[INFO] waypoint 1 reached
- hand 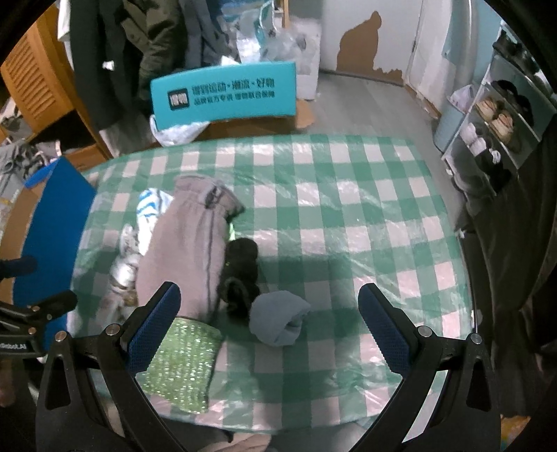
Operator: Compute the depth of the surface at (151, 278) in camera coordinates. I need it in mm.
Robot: 209
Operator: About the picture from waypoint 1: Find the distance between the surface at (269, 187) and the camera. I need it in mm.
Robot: 302
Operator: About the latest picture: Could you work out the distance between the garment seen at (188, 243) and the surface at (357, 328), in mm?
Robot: 212
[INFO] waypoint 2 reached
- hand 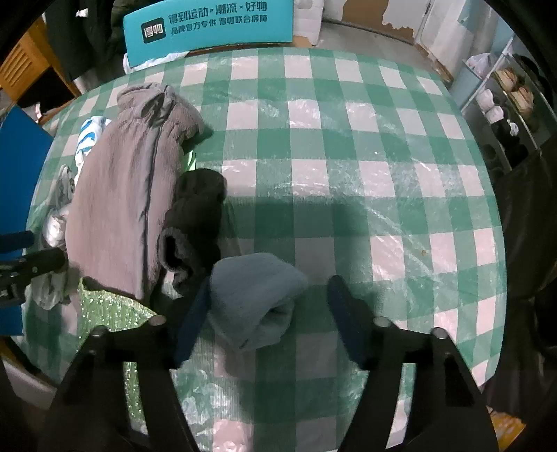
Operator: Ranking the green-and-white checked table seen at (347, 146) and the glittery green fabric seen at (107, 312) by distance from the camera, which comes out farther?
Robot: green-and-white checked table
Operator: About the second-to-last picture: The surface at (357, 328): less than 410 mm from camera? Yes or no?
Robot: Yes.
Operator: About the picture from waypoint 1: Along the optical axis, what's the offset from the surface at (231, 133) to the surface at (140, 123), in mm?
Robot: 179
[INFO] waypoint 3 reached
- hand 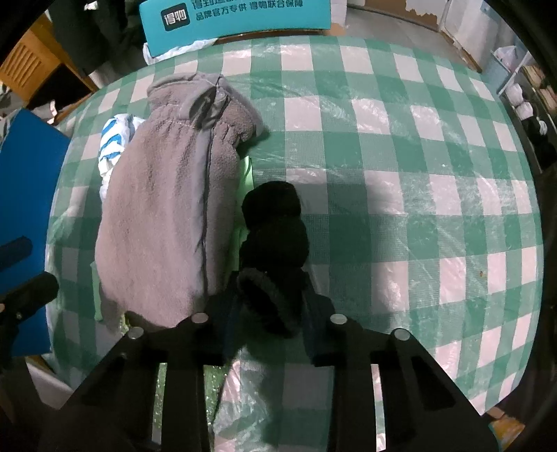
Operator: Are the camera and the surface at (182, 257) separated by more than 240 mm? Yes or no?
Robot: No.
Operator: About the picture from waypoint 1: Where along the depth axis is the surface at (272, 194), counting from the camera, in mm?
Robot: 298
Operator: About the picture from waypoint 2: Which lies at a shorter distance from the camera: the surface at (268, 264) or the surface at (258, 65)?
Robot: surface at (268, 264)
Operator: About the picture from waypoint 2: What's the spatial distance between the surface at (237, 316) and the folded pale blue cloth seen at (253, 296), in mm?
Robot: 14
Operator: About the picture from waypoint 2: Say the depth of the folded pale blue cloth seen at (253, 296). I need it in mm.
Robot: 105
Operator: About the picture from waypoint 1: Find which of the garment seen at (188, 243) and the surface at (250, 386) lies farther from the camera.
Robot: garment seen at (188, 243)
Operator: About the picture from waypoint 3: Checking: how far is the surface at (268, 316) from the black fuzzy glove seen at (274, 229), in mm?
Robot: 49
